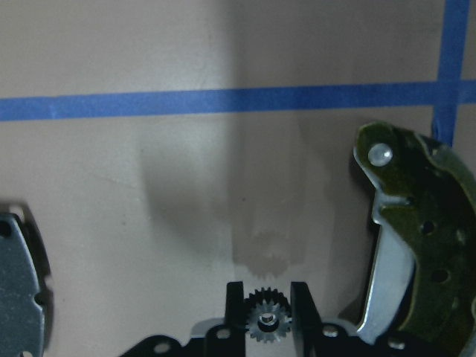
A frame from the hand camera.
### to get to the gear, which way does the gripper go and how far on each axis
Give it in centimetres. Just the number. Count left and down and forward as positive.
(-0.1, +0.6, -0.6)

